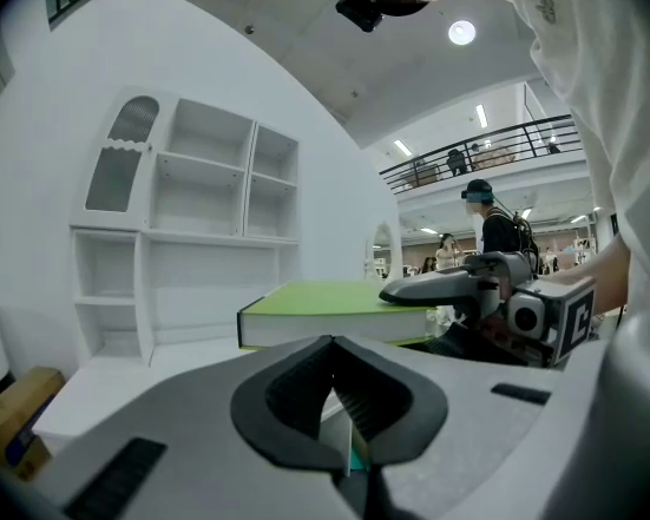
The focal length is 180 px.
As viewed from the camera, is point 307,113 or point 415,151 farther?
point 415,151

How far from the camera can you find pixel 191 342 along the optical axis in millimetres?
722

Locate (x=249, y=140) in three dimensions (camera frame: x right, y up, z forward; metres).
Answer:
(-0.386, 0.594, 0.754)

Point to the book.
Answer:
(321, 307)

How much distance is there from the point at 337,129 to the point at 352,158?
357 millimetres

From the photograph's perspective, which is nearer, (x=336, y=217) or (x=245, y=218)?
(x=245, y=218)

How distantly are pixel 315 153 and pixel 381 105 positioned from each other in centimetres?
367.0

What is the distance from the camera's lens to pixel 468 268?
0.459 ft

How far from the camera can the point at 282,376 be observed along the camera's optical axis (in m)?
0.068

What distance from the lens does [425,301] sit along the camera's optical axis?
124 millimetres

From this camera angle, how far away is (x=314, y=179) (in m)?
1.311

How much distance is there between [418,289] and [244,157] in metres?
0.970

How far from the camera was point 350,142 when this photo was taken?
173.1 cm

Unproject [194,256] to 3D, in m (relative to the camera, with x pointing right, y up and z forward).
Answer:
(-0.659, 0.012, 0.789)

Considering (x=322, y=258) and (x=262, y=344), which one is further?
(x=322, y=258)

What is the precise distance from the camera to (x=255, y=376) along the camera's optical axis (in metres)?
0.064

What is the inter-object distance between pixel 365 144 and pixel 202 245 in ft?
14.348

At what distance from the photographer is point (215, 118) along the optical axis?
677mm
